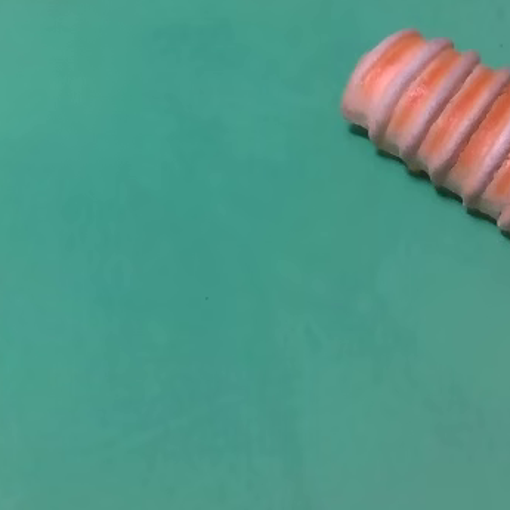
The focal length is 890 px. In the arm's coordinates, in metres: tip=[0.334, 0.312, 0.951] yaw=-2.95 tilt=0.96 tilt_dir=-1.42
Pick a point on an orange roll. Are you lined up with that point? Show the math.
Orange roll: at (490, 145)
Where the gripper would land, going straight down: below the picture
Gap right in the picture ~ 0.146 m
Gap up in the picture ~ 0.160 m
Picture right, in the arm's axes = (cos(yaw), sin(yaw)) = (cos(-2.95), sin(-2.95)) = (-0.982, -0.190)
Picture up, in the arm's axes = (-sin(yaw), cos(yaw)) = (0.190, -0.982)
Move = gap right * picture right + gap up * picture up = 0.146 * (-0.982, -0.190) + 0.160 * (0.190, -0.982) = (-0.113, -0.185) m
New position = tip + move = (0.334, 0.312) + (-0.113, -0.185) = (0.221, 0.127) m
Length of the move = sqrt((-0.113)**2 + (-0.185)**2) = 0.217 m
Lined up (within 0.02 m)? 0.217 >= 0.02, so no
